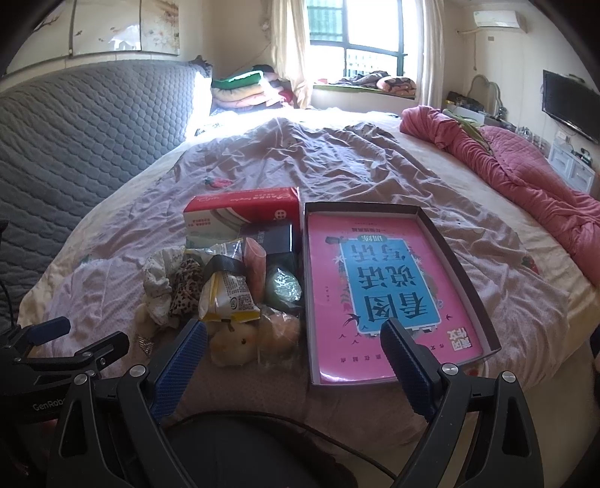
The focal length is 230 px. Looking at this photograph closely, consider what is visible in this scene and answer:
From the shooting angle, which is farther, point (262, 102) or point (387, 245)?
point (262, 102)

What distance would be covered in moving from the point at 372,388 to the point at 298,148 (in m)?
0.670

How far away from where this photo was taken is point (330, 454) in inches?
7.02

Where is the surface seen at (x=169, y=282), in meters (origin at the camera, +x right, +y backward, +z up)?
(-0.152, -0.249, -0.030)

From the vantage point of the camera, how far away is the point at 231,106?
5.165 feet

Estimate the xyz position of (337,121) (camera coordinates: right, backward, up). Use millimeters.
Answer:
(233, -1117, 753)

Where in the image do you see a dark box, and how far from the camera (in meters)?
(272, 238), 0.287 meters

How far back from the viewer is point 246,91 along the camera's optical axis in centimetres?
152.3

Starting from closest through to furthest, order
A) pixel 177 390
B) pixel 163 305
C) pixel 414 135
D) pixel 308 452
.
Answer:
pixel 177 390, pixel 308 452, pixel 163 305, pixel 414 135

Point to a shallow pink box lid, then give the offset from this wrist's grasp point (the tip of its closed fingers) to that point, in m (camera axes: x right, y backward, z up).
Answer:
(379, 289), offset (0.108, -0.160, -0.006)

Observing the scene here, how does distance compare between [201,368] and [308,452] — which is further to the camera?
[201,368]

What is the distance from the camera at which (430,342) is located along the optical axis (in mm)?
226

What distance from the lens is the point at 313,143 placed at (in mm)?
783

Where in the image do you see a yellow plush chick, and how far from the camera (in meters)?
[234, 344], 0.209 meters

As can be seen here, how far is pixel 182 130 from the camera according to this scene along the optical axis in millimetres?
1070

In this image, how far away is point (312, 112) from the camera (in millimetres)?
1451

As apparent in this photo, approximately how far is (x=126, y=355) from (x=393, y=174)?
641 millimetres

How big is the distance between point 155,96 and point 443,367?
1.346 meters

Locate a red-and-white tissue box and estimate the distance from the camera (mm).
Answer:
(244, 218), 321 mm

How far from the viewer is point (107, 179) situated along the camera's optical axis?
0.572 metres

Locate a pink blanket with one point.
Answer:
(499, 165)

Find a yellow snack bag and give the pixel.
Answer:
[229, 298]

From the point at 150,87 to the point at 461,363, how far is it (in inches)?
55.90
